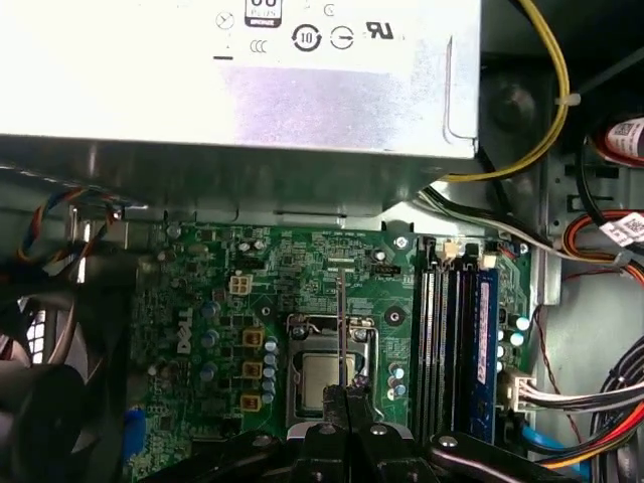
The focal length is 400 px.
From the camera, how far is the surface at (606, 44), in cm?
21.2 centimeters
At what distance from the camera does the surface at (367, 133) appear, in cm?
9.2 centimeters
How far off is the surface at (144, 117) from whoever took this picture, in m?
0.091 meters
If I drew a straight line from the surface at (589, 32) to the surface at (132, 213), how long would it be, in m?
0.269 meters
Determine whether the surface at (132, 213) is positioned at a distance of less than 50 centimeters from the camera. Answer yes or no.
yes
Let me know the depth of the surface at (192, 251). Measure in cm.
23.1 centimeters
